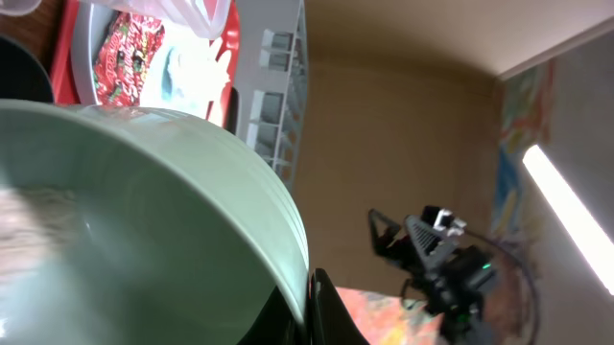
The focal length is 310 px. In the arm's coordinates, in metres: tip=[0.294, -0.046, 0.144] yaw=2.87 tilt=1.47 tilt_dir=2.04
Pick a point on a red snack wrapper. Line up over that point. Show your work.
Red snack wrapper: pixel (132, 42)
Where the gripper would land: (29, 234)
Error right in the image ≈ 0.136 m
Error up in the image ≈ -0.087 m (measured in the arm's xy plane; from this camera angle, the point appears above the landing spot)
Image right, in the arm's axes = (cos(yaw), sin(yaw)) = (cos(2.87), sin(2.87)) = (-0.963, 0.268)
Image up, in the arm's axes = (-sin(yaw), cos(yaw)) = (-0.268, -0.963)
Move = error right · image right + error up · image up = 0.136 · (-0.963, 0.268) + (-0.087) · (-0.268, -0.963) = (-0.108, 0.120) m
Goal = tip + move = (0.294, -0.046) + (-0.108, 0.120) = (0.186, 0.074) m
Length of the move = √((-0.108)² + 0.120²) = 0.161 m
Lined up before the move (within 0.02 m)? 0.161 ≥ 0.02, so no
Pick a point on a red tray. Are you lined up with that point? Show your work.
Red tray: pixel (62, 81)
Where the gripper would land: (29, 234)
Error right in the image ≈ 0.083 m
Error up in the image ≈ -0.057 m (measured in the arm's xy plane; from this camera angle, the point appears above the landing spot)
Image right, in the arm's axes = (cos(yaw), sin(yaw)) = (cos(2.87), sin(2.87)) = (-0.963, 0.268)
Image up, in the arm's axes = (-sin(yaw), cos(yaw)) = (-0.268, -0.963)
Move = error right · image right + error up · image up = 0.083 · (-0.963, 0.268) + (-0.057) · (-0.268, -0.963) = (-0.065, 0.077) m
Goal = tip + move = (0.294, -0.046) + (-0.065, 0.077) = (0.229, 0.031) m
Length of the move = √((-0.065)² + 0.077²) = 0.101 m
Lined up (within 0.02 m)? 0.101 ≥ 0.02, so no
